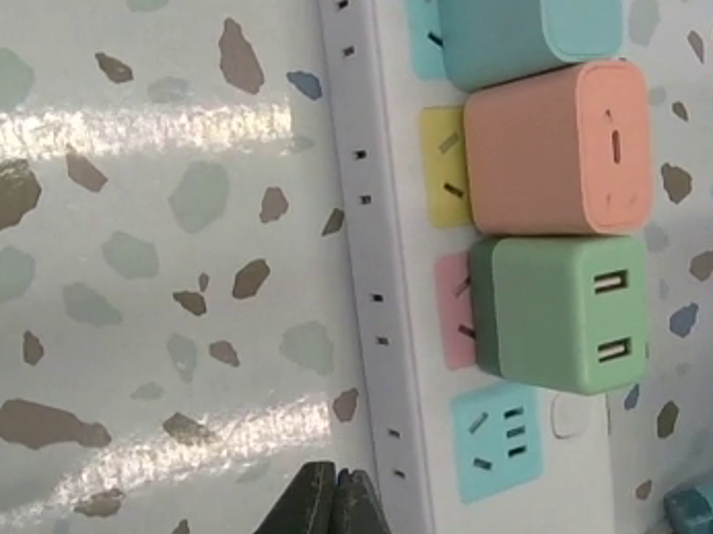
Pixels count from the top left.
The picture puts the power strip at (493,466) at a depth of 25.0 cm.
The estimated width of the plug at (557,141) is 4.8 cm.
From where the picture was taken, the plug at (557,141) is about 20.0 cm away.
